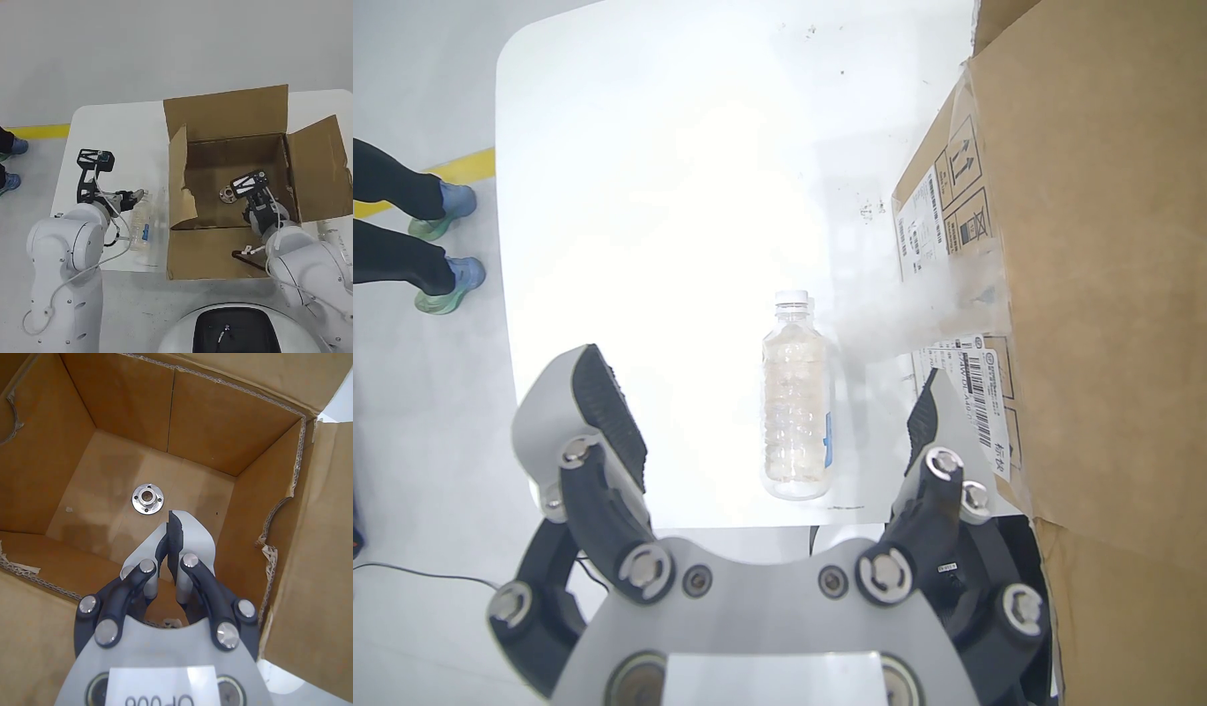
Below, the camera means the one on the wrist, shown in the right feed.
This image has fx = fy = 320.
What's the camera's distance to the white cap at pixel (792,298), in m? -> 0.285
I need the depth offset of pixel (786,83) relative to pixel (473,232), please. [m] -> -0.720
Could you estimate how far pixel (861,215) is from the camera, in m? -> 0.307
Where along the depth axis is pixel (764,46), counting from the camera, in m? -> 0.305
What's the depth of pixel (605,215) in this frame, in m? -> 0.331
